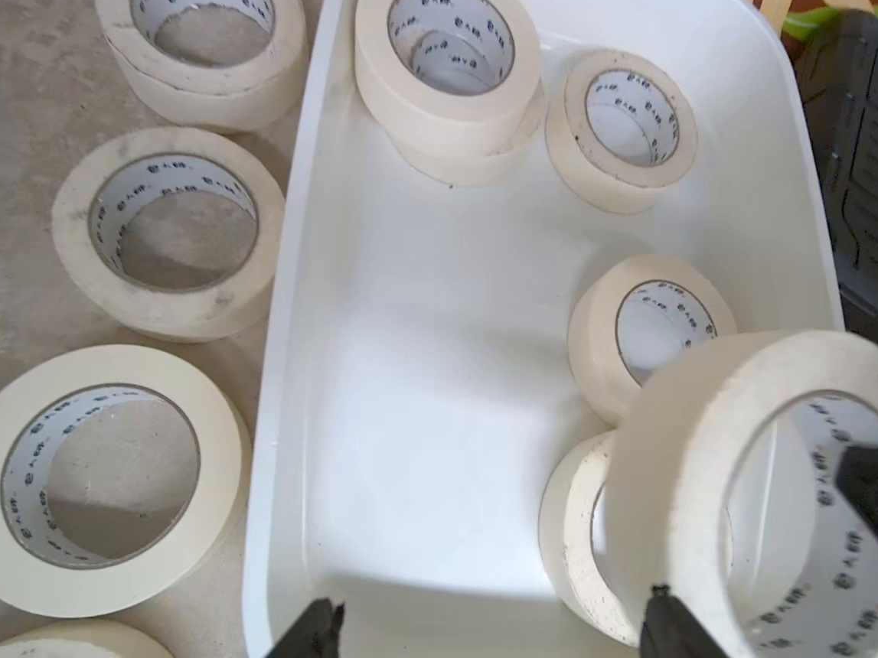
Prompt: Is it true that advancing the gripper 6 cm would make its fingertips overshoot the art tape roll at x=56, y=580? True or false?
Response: false

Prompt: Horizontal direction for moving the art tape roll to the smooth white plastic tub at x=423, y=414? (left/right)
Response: right

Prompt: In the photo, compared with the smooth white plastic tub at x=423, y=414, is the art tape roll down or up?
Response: down

